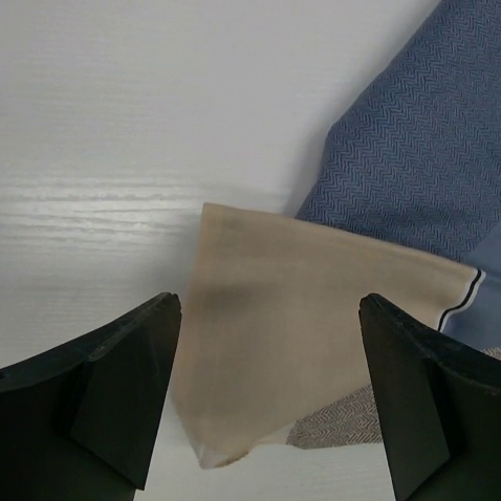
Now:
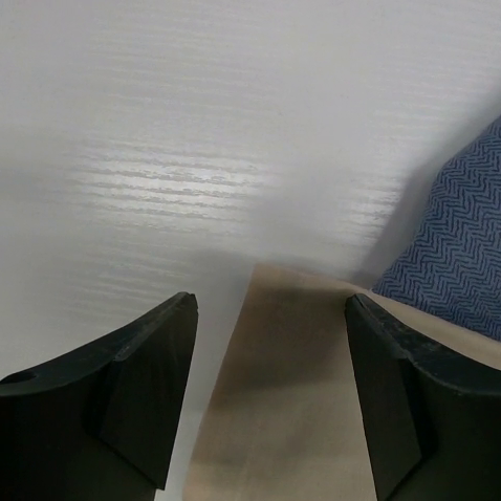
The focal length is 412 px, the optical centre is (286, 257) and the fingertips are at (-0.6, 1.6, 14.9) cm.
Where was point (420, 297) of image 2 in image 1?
[327, 217]
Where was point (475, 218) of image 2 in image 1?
[356, 157]
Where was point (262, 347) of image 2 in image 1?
[217, 270]
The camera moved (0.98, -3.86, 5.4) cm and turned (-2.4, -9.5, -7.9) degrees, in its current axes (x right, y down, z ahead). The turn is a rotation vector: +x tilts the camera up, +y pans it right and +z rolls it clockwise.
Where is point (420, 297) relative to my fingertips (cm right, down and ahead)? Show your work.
Match in image 1: (327, 217)
Lens distortion: small
Without the rotation = (327, 217) rotated by (2.4, 9.5, 7.9) degrees = (405, 209)
Disparity in y = 209 - 297 = -88 px
Pixels from centre = 209 - 257 = -48 px
Depth = (focal length * move down - pixels from centre * move ahead) / disparity = (412 * (-3.86) - (-48) * 5.4) / (-88) = (-1590.32 - (-259.2)) / (-88) = -1331.12 / (-88) = 15.1 cm
Right of the camera = (x - centre x) * depth / focal length = (420 - 286) * 15.1 / 412 = 4.9 cm
Down from the camera = (y - centre y) * depth / focal length = (297 - 257) * 15.1 / 412 = 1.5 cm
Offset = (right, down, depth) - fingertips = (4.9, 1.5, 15.1) - (-0.6, 1.6, 14.9) = (5.5, -0.1, 0.2) cm
Between the fingers? no
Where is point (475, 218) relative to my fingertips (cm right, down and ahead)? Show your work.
Match in image 1: (356, 157)
Lens distortion: small
Without the rotation = (356, 157) rotated by (2.4, 9.5, 7.9) degrees = (445, 150)
Disparity in y = 150 - 218 = -68 px
Pixels from centre = 150 - 257 = -107 px
Depth = (focal length * move down - pixels from centre * move ahead) / disparity = (412 * (-3.86) - (-107) * 5.4) / (-68) = (-1590.32 - (-577.8)) / (-68) = -1012.52 / (-68) = 14.9 cm
Right of the camera = (x - centre x) * depth / focal length = (475 - 286) * 14.9 / 412 = 6.8 cm
Down from the camera = (y - centre y) * depth / focal length = (218 - 257) * 14.9 / 412 = -1.4 cm
Offset = (right, down, depth) - fingertips = (6.8, -1.4, 14.9) - (-0.6, 1.6, 14.9) = (7.4, -3.0, 0.0) cm
Between the fingers? no
